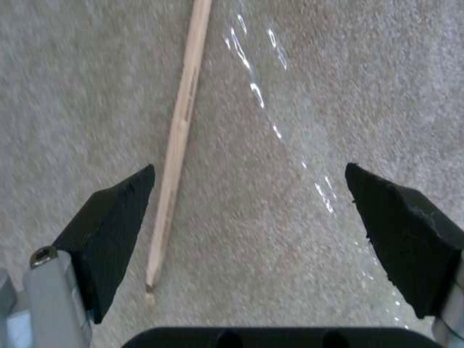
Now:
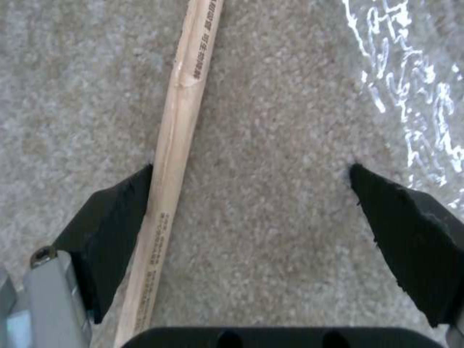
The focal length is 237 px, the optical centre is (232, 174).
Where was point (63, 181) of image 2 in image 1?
[112, 178]
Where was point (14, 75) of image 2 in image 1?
[79, 120]
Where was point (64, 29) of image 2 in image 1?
[108, 93]
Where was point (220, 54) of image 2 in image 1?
[198, 104]
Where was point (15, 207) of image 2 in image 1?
[84, 195]
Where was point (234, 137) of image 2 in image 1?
[207, 148]
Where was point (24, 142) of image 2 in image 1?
[87, 158]
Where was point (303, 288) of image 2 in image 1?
[246, 223]
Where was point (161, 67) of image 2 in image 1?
[166, 113]
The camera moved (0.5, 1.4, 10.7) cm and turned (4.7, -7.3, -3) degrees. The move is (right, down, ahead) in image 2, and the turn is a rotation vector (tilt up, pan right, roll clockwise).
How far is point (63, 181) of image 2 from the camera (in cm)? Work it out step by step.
Match in image 1: (112, 178)
Lens distortion: small
Corrected for the turn = (112, 178) rotated by (-4.7, 7.3, 3) degrees = (147, 192)
Disparity in x = 147 - 63 = 84 px
Pixels from centre = 147 - 232 = -85 px
Depth = (focal length * move right - pixels from centre * move ahead) / disparity = (237 * 0.5 - (-85) * 10.7) / 84 = (118.5 - (-909.5)) / 84 = 1028 / 84 = 12.2 cm
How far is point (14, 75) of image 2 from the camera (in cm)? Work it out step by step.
Match in image 1: (79, 120)
Lens distortion: small, but non-square pixels can throw off triangulation
Depth by eye ≈ 12.0 cm
